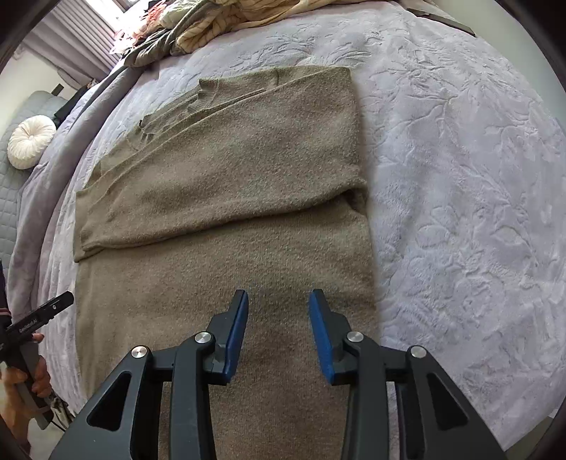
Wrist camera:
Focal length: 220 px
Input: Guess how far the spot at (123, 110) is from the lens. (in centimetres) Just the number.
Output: 33
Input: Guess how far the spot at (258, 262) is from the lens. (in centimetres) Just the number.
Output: 15
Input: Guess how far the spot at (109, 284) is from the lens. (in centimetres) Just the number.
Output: 20
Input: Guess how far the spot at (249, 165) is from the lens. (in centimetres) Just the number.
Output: 17
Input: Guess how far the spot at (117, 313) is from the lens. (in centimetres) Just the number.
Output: 18
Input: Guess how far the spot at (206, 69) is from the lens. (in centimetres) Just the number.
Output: 24
